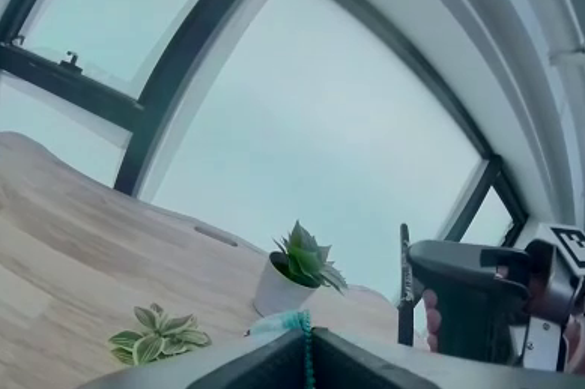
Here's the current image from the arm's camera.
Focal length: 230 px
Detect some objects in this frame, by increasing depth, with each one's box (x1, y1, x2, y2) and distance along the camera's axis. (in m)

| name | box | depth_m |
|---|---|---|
| variegated green plant | [108, 303, 211, 365] | 0.173 |
| white plant pot | [253, 258, 317, 317] | 0.366 |
| green succulent plant | [271, 221, 347, 291] | 0.383 |

